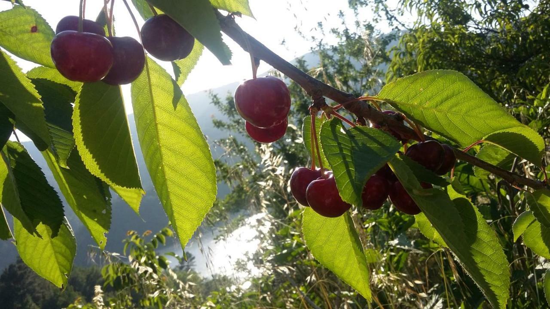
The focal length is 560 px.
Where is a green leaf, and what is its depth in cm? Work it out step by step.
Location: (174, 150)
Edge pixels: (148, 58), (194, 231)
Size in pixels = sqrt((194 - 148)**2 + (231 - 58)**2) = 179 px
Physical size ~ 7.1 cm
Depth = focal length * physical size / size in pixels = 560 * 7.1 / 179 = 22.2 cm
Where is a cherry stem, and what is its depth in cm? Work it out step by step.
Location: (315, 139)
Edge pixels: (312, 110), (321, 170)
Size in pixels = sqrt((321 - 312)**2 + (170 - 110)**2) = 61 px
Physical size ~ 2.5 cm
Depth = focal length * physical size / size in pixels = 560 * 2.5 / 61 = 23.0 cm
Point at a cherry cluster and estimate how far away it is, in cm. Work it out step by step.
Location: (377, 183)
Edge pixels: (296, 199), (455, 158)
Size in pixels = sqrt((455 - 296)**2 + (199 - 158)**2) = 164 px
Physical size ~ 6.6 cm
Depth = focal length * physical size / size in pixels = 560 * 6.6 / 164 = 22.5 cm
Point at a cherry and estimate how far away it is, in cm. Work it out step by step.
Location: (82, 56)
Edge pixels: (50, 47), (112, 64)
Size in pixels = sqrt((112 - 50)**2 + (64 - 47)**2) = 64 px
Physical size ~ 2.3 cm
Depth = focal length * physical size / size in pixels = 560 * 2.3 / 64 = 20.1 cm
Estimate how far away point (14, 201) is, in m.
0.239
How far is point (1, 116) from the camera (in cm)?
20.8
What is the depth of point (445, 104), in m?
0.220
